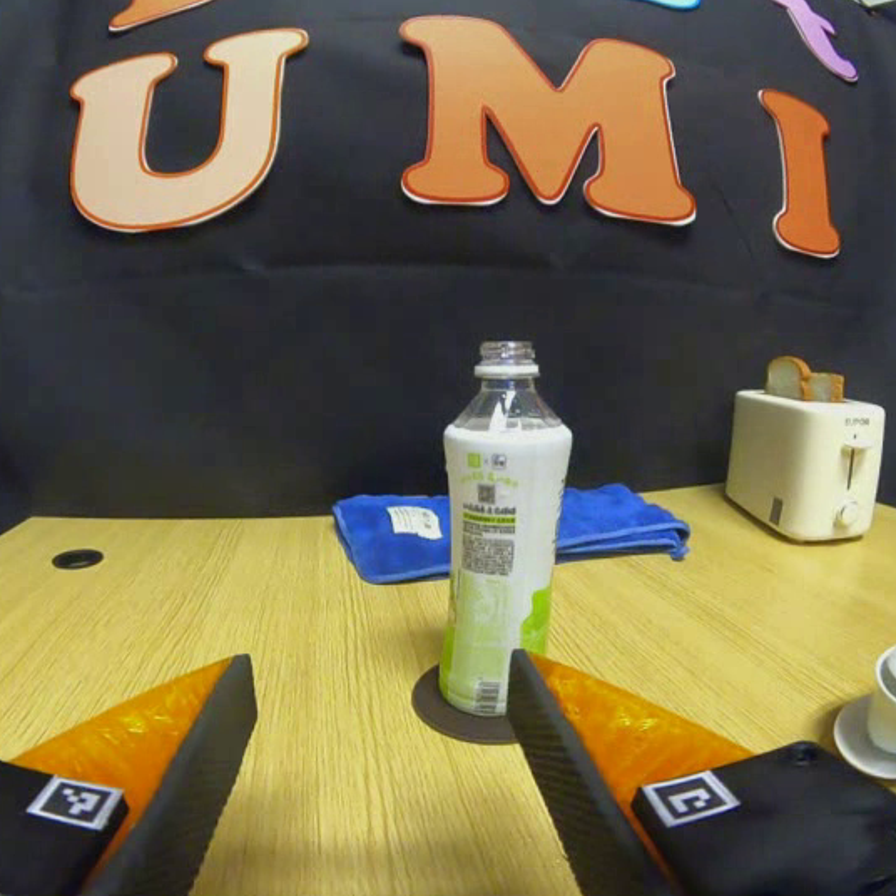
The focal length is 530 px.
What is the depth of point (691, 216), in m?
0.474
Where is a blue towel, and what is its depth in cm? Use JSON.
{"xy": [395, 529], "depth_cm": 45.3}
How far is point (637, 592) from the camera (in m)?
0.339
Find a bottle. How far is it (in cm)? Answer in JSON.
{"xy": [505, 440], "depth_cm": 20.7}
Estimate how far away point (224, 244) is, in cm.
48.6
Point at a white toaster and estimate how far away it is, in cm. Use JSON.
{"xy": [803, 470], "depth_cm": 37.4}
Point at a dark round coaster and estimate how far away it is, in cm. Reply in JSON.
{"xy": [483, 729], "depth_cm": 21.0}
